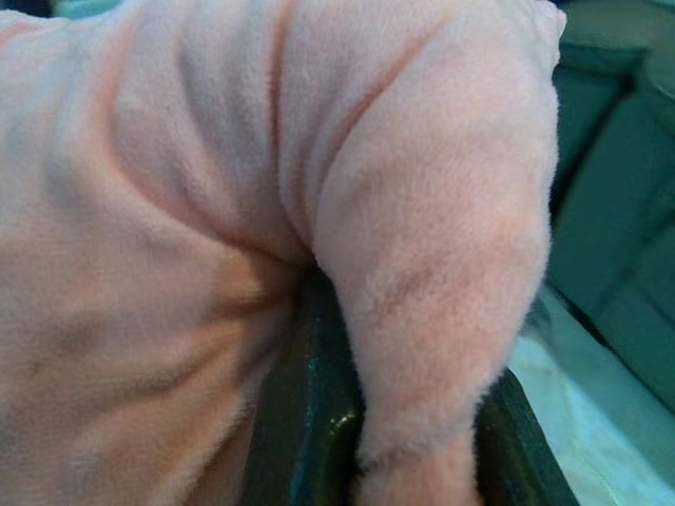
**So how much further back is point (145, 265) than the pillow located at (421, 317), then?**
Roughly 2.2 centimeters.

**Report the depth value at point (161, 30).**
Roughly 8.2 centimeters.

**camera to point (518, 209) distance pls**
Roughly 5.7 centimeters.

